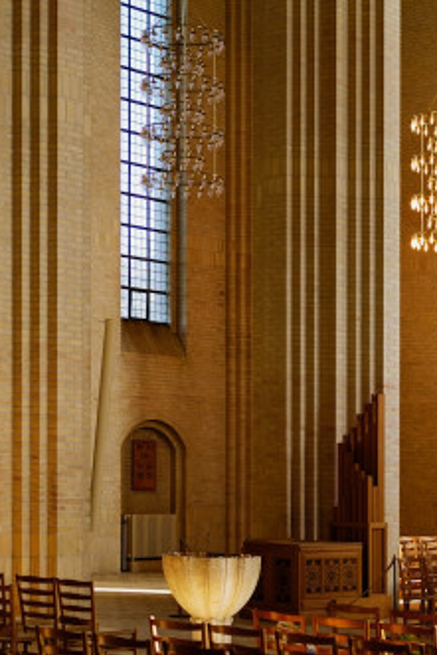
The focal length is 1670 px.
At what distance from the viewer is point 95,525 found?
28.4 m

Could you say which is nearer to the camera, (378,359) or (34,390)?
(34,390)

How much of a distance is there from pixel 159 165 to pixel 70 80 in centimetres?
1283

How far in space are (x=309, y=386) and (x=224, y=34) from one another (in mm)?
12048

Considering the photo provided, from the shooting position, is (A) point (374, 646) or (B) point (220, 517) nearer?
(A) point (374, 646)

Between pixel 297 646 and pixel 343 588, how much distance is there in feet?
13.2

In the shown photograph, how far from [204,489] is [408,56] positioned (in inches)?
382

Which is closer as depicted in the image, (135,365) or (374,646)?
(374,646)

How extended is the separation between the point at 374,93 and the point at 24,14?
6089 mm

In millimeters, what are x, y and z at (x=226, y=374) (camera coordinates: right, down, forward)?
(149, 886, 31448)

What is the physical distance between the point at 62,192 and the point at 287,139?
4711 millimetres

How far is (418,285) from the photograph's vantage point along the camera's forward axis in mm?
33575

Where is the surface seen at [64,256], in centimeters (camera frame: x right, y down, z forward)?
(-163, -75, 1771)

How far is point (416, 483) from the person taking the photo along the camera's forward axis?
32.6 metres

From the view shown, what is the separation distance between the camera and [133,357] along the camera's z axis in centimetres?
2961

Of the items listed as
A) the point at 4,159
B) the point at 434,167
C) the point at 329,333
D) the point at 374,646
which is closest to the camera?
the point at 374,646

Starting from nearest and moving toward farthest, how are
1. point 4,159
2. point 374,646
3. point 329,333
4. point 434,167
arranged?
point 374,646
point 4,159
point 329,333
point 434,167

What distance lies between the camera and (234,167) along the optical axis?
103 feet

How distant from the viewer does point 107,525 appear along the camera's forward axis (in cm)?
2877

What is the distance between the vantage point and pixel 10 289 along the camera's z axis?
17429mm

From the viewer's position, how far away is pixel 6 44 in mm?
17332

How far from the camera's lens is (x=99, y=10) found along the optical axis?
29193mm

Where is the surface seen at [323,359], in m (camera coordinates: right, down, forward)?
(1.35, 0.41, 21.61)
